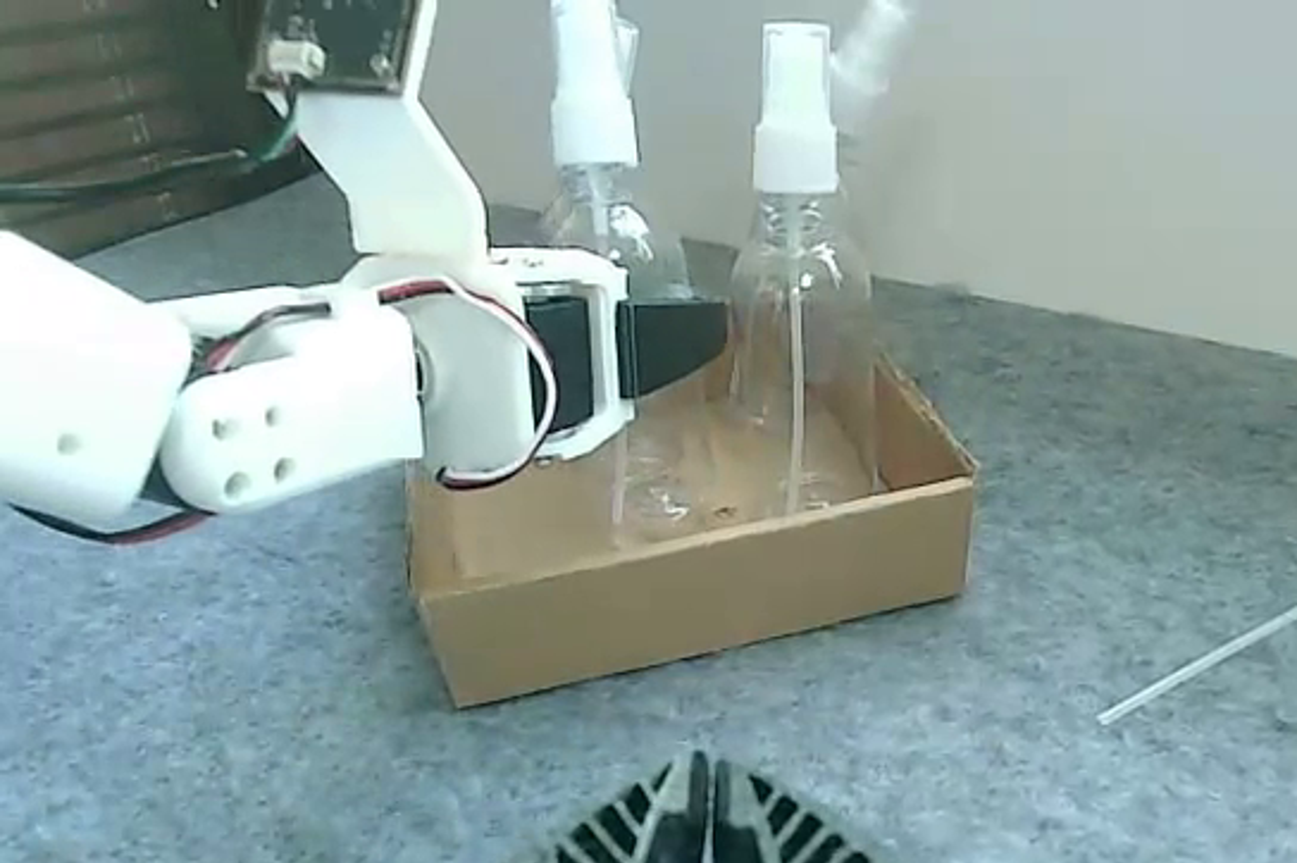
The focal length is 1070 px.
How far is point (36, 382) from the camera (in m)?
0.162
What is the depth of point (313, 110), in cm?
20.7
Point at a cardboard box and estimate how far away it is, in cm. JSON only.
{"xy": [532, 601], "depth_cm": 27.6}
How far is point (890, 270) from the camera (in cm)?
51.4
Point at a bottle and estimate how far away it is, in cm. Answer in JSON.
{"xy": [802, 320], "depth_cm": 30.8}
